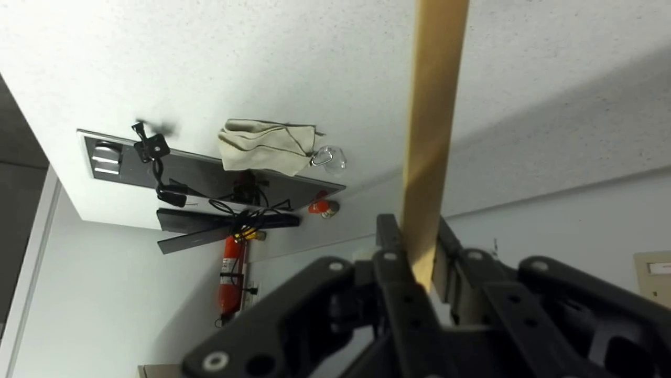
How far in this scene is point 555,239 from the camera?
1.544ft

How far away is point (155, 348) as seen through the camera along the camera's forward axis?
154.0cm

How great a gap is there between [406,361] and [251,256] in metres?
1.600

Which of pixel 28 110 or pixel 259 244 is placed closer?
pixel 28 110

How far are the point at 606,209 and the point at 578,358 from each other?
43.2cm

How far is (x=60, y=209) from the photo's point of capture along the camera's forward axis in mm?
1563

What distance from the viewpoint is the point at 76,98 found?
1.708 feet

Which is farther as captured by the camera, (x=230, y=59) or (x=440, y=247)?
(x=230, y=59)

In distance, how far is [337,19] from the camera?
34.9 cm

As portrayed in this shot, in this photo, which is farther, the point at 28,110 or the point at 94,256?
the point at 94,256

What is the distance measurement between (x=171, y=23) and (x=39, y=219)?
5.208ft

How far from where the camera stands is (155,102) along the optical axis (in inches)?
20.41

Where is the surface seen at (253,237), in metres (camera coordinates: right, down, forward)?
(-0.321, 0.184, 1.479)

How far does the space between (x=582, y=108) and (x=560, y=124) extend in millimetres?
30

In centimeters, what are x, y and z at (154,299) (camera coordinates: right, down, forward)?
(-74.8, 45.1, 158.3)

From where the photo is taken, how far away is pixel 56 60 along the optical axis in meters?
0.434

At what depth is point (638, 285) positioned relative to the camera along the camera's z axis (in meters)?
0.388

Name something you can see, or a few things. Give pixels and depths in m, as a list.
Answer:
- wooden cooking stick [432, 132]: 0.128 m
